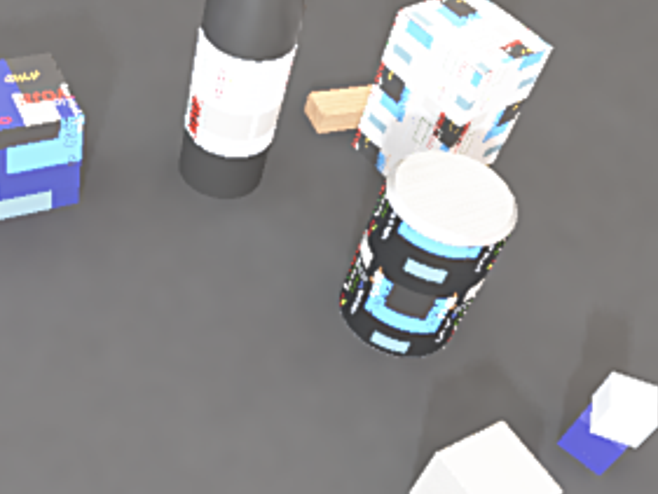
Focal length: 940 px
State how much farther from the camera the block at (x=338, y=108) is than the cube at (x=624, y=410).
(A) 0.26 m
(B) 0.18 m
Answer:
B
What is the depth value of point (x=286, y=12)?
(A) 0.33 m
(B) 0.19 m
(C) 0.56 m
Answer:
C
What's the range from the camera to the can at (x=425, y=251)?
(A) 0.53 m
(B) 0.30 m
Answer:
A
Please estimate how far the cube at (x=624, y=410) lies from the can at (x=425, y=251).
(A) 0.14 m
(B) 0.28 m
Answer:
A
